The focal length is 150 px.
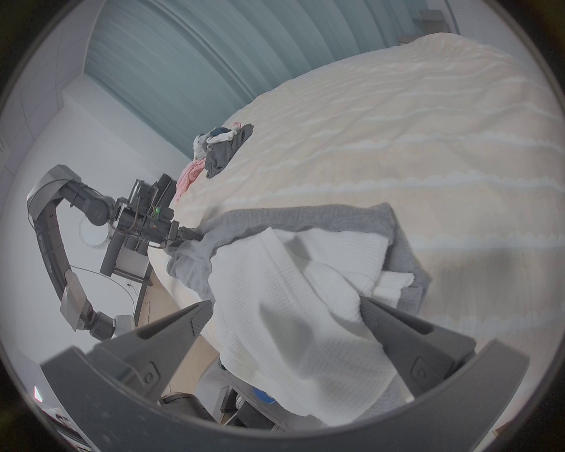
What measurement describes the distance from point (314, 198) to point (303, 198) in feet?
0.061

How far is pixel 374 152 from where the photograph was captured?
7.54 inches

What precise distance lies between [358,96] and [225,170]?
47.4cm

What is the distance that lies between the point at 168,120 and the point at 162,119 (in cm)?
11.1

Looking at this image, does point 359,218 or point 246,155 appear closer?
point 359,218

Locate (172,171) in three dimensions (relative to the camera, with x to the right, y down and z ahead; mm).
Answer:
(-1740, -882, 2013)

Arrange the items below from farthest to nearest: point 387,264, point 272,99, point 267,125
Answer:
point 272,99 > point 267,125 > point 387,264

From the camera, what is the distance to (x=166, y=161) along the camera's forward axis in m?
1.917

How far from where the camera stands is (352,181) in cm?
19.6

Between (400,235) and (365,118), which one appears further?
(365,118)

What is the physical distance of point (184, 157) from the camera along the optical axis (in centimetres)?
211.3

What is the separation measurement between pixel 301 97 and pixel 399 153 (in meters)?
0.543

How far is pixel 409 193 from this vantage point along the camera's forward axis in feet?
0.472

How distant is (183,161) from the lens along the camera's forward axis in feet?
6.953

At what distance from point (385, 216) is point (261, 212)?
0.598 ft

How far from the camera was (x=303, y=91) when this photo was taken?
0.532 meters

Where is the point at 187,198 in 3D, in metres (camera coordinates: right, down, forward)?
(-0.450, -0.134, 0.648)

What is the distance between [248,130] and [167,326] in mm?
701

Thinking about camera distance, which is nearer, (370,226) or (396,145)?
(370,226)

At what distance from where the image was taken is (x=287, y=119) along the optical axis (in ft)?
1.419

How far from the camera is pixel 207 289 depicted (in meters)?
0.227

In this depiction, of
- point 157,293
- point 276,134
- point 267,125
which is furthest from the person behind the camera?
point 157,293

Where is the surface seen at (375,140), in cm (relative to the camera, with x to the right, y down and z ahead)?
(14.9, -13.7, 19.8)
